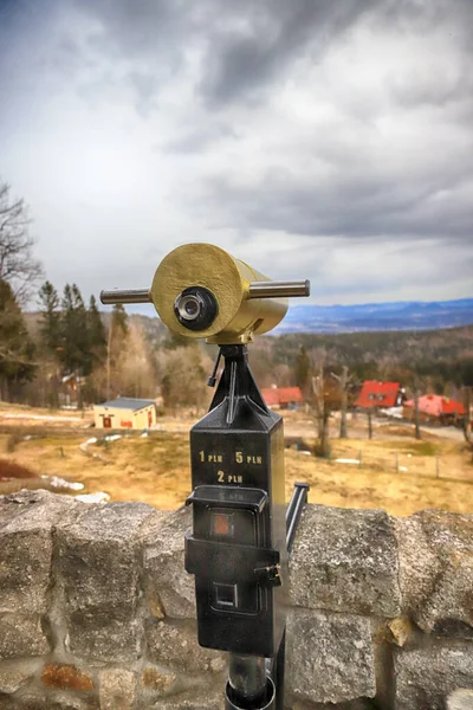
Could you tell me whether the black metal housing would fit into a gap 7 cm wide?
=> no
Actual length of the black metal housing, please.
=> 57.2 cm
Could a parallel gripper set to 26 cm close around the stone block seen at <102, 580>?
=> yes
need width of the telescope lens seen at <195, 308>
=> 7.1 cm
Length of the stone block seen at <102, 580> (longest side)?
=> 38.9 cm
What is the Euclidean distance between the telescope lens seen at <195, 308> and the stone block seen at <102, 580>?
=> 84.4 cm
